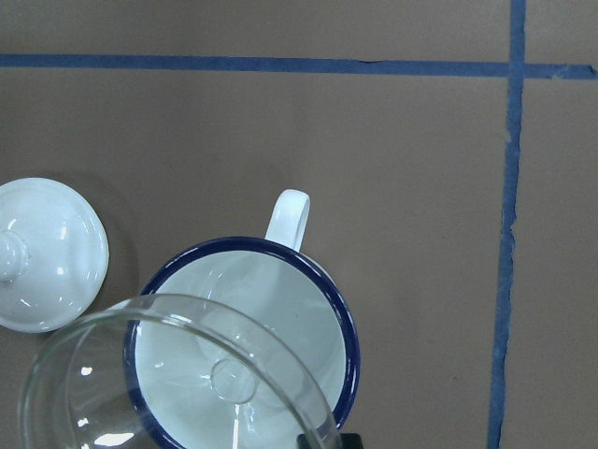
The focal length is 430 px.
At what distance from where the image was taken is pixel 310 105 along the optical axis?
0.30 metres

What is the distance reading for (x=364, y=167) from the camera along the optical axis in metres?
0.29

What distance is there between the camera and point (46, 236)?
0.30 metres

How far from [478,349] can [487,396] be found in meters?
0.03

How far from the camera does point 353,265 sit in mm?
293

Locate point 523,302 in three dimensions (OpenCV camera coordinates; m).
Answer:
(0.146, 0.049, 0.281)

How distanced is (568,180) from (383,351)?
0.537ft

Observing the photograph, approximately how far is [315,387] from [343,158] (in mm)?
158

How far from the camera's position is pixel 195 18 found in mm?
306

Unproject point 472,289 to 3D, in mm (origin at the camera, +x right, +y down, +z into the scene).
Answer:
(114, 41, 285)

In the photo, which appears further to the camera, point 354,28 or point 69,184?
point 69,184

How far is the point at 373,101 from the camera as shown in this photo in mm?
292

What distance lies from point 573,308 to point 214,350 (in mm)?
228

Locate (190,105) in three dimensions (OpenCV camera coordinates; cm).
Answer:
(-7.7, -8.5, 30.6)

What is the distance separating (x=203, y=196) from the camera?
30.4 centimetres

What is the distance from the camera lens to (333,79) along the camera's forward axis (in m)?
0.29

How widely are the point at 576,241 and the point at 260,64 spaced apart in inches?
9.44

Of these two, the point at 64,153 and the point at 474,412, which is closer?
the point at 474,412

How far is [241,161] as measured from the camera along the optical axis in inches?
11.87

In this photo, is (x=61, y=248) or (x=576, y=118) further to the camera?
(x=61, y=248)

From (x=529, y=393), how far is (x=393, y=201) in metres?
0.15
